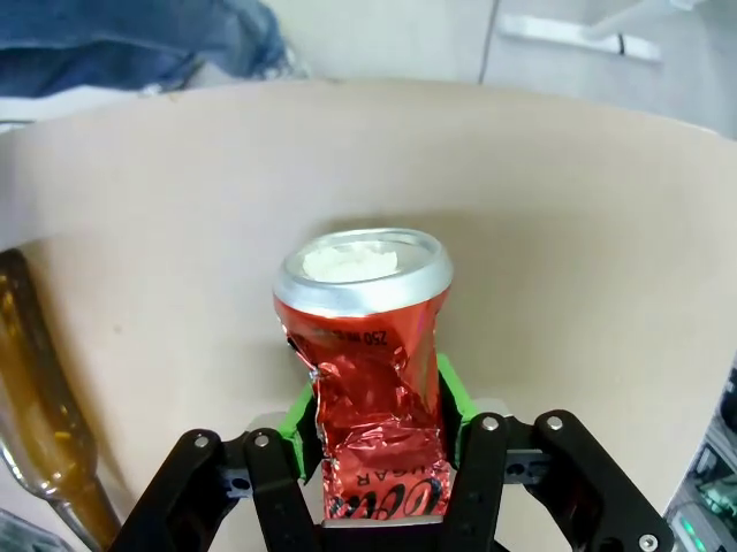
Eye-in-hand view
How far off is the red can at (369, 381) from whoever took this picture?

It's roughly 11.4 cm from the lens.

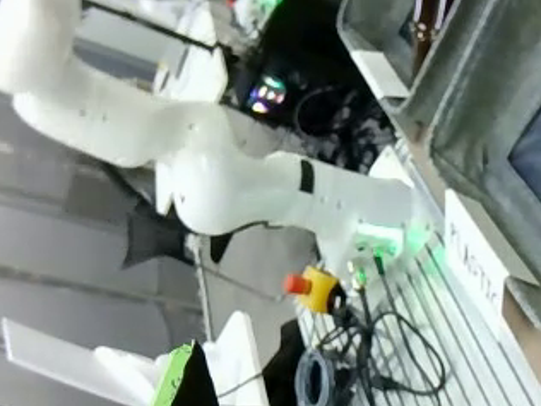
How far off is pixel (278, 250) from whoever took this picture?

It's roughly 311.7 cm from the lens.

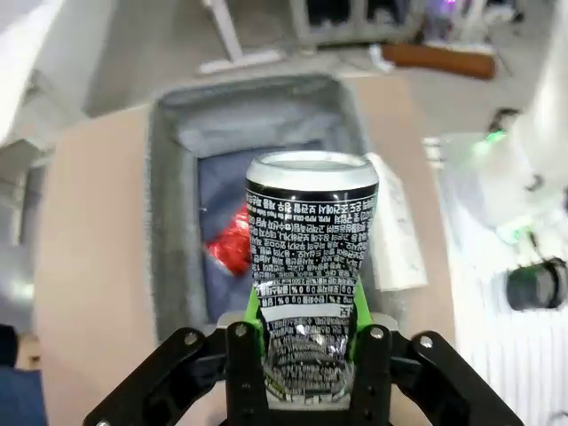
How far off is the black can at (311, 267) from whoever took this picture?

It's roughly 10.8 cm from the lens.

